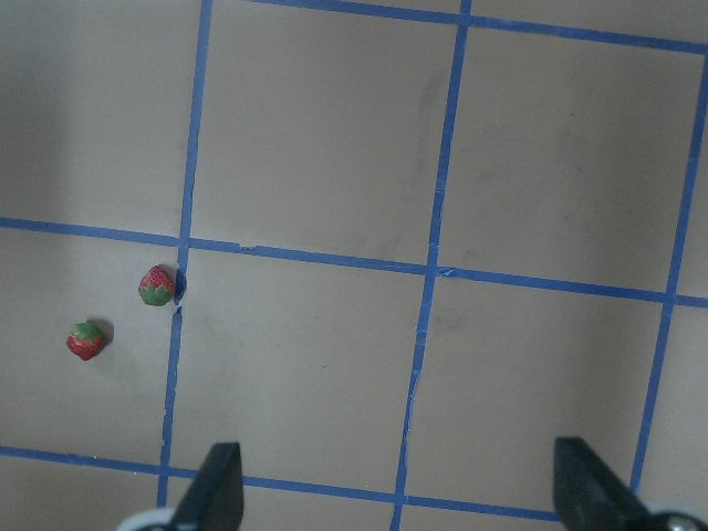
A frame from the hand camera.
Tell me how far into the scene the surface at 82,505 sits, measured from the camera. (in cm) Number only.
53.4

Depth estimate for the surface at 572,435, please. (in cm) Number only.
52.3

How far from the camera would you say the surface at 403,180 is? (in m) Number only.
0.498

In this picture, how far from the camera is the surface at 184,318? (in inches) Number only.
20.2

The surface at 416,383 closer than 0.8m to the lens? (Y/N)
Y

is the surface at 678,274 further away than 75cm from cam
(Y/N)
N

